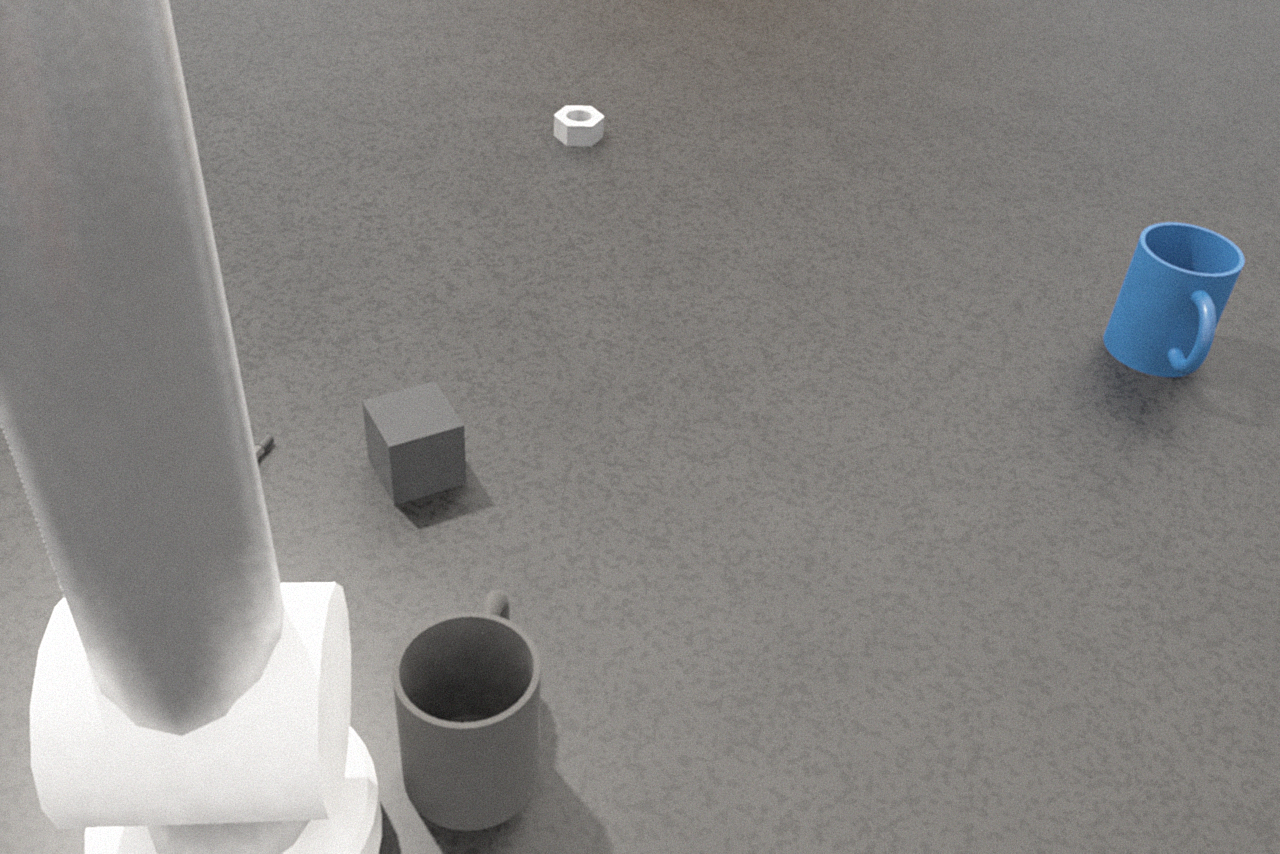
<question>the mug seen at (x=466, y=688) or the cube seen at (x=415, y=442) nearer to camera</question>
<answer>the mug</answer>
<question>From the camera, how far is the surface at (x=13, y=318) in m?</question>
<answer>0.333 m</answer>
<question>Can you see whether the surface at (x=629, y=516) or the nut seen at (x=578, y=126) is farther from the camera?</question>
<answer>the nut seen at (x=578, y=126)</answer>
